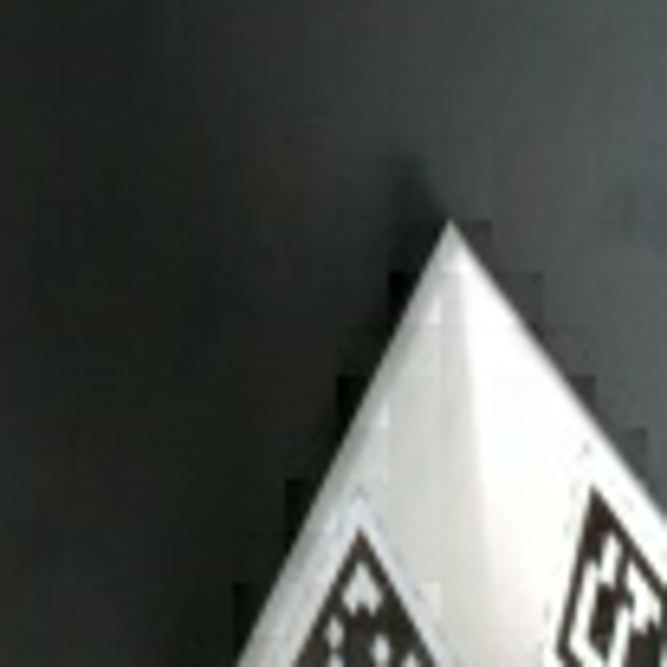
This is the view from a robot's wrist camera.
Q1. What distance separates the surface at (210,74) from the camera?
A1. 7.0 inches.

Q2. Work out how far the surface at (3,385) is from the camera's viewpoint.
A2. 7.3 inches.

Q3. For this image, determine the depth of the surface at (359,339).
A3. 7.4 inches.

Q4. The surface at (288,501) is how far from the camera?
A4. 7.6 inches.

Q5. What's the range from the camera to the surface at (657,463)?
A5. 7.8 inches.

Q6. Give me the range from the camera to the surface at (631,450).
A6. 7.7 inches.

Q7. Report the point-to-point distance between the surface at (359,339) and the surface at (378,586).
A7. 1.0 inches.

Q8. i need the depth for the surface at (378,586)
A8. 7.1 inches.

